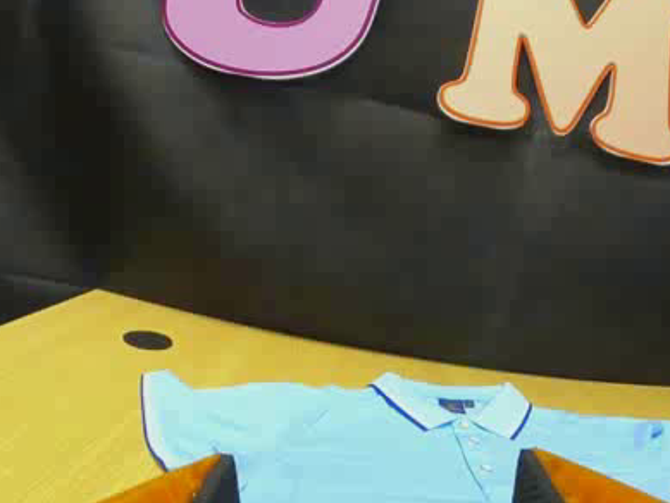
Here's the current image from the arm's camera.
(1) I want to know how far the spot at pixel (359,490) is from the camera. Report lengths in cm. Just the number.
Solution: 34.8
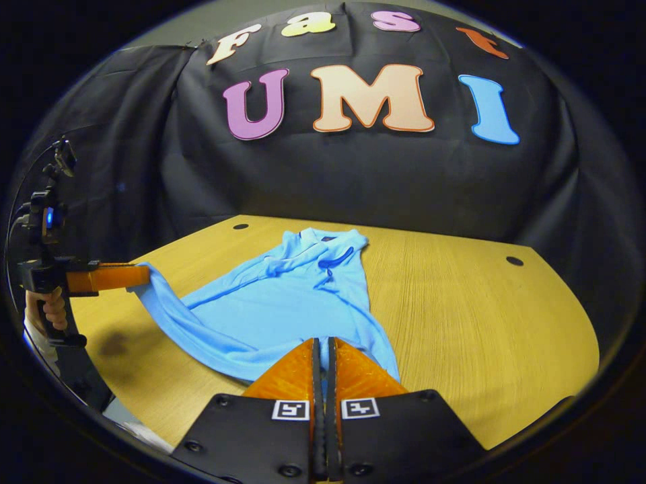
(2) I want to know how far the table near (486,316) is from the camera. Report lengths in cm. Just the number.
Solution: 24.8
